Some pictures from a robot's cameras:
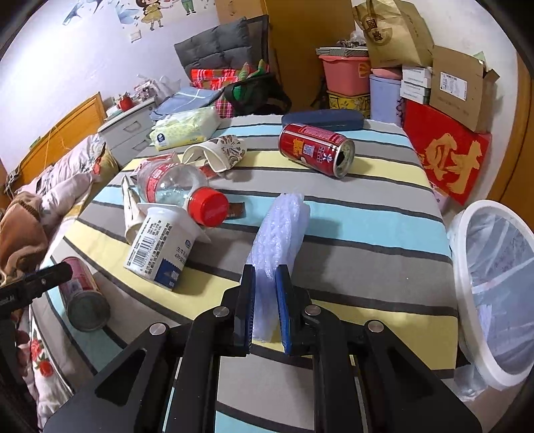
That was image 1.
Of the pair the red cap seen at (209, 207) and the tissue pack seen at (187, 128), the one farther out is the tissue pack.
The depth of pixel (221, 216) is 15.6 centimetres.
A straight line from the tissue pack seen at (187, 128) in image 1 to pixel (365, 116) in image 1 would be 88.0 centimetres long.
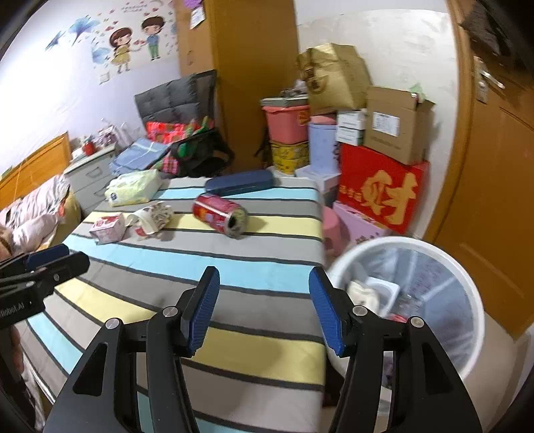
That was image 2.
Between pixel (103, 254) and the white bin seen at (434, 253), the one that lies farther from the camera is pixel (103, 254).
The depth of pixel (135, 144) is 85.4 centimetres.
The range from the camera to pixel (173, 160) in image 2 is 68.2 centimetres.
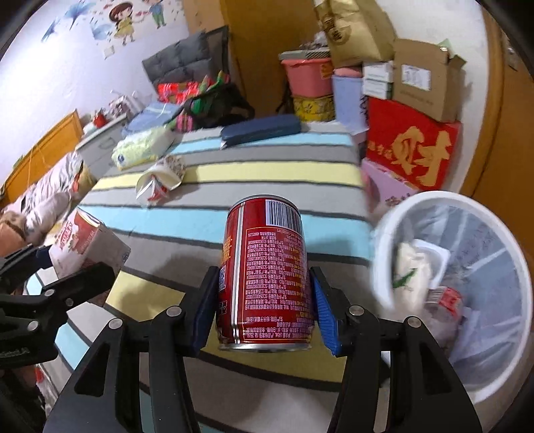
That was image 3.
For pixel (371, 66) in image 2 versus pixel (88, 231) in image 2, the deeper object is pixel (371, 66) in image 2.
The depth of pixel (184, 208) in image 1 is 15.1 centimetres.
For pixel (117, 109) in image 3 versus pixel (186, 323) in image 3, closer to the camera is pixel (186, 323) in image 3.
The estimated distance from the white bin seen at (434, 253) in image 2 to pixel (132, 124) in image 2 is 169.2 centimetres.
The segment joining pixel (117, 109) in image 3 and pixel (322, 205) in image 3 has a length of 141.7 centimetres.
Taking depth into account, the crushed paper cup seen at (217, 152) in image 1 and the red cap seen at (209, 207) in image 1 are 10.6 centimetres apart.
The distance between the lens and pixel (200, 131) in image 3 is 41.3 centimetres.
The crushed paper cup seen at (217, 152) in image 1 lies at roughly 22.5 centimetres from the camera.
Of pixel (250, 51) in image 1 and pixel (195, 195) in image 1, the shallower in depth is pixel (195, 195) in image 1.
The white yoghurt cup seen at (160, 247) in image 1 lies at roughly 13.9 centimetres from the camera.
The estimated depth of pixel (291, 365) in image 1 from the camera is 10.6 centimetres.
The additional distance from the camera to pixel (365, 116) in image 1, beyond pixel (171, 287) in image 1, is 67.8 centimetres.
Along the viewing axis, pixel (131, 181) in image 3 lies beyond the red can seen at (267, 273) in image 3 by 25.0 centimetres.
